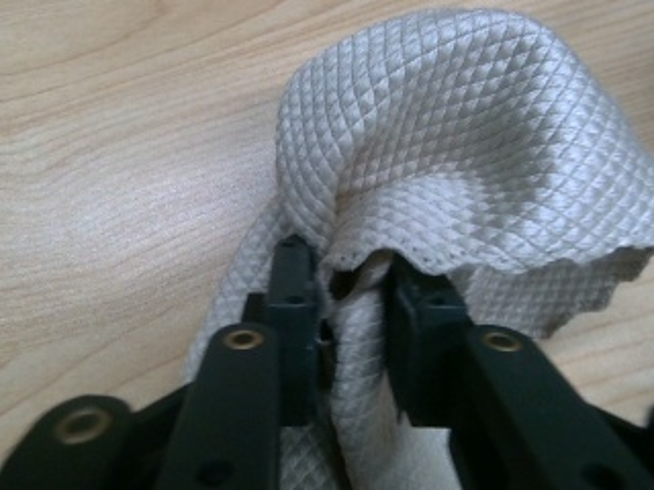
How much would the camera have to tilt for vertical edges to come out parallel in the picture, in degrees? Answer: 75°
